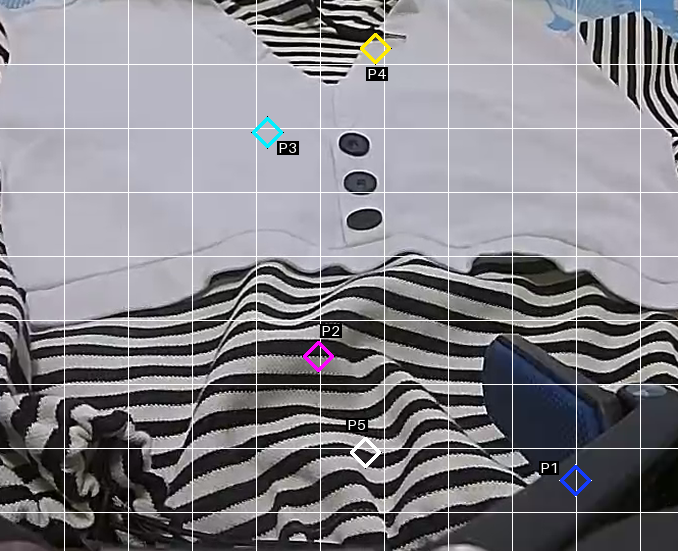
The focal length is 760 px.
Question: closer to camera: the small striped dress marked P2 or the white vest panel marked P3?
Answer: the small striped dress

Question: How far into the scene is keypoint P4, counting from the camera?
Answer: 60.4 centimetres

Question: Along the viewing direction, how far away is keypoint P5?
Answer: 29.5 centimetres

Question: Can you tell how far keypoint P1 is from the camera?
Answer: 8.0 centimetres

